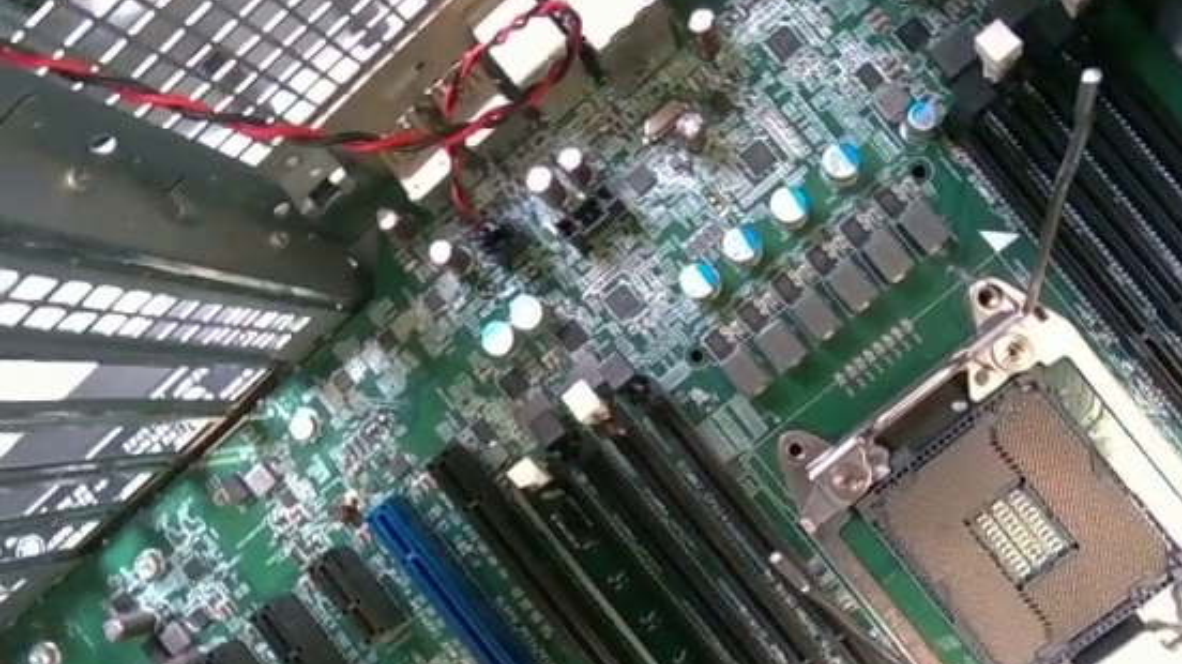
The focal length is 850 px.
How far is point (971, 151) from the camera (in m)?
0.189
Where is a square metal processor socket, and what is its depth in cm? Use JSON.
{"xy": [1043, 547], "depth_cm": 19.7}
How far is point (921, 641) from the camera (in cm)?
20.0
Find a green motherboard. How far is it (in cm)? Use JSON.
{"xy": [707, 288], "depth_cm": 19.3}
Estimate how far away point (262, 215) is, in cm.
18.7
